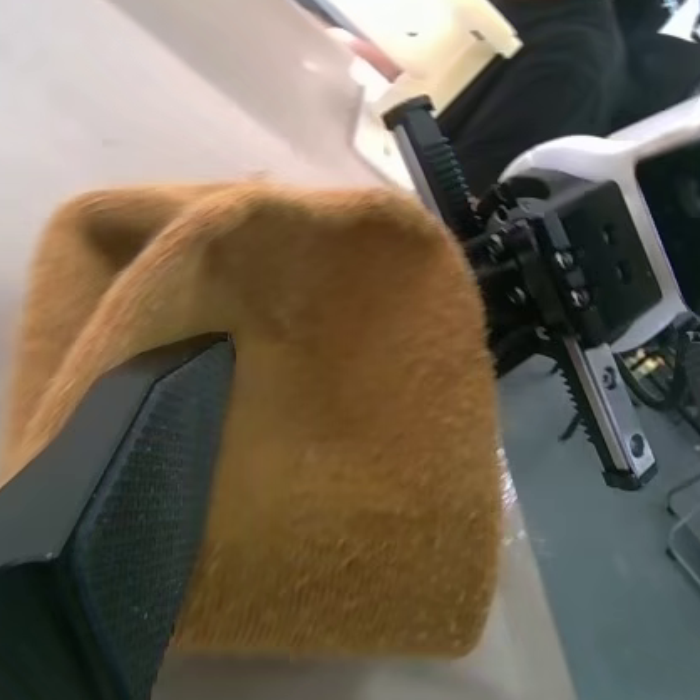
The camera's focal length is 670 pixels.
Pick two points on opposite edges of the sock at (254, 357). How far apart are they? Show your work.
Actual size ~ 7.1 cm
Edges: (244, 654), (261, 182)
Apparent size = sqrt((261 - 244)**2 + (654 - 182)**2) = 472 px
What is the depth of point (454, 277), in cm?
11.4
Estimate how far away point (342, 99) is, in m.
0.440
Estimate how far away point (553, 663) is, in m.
0.168
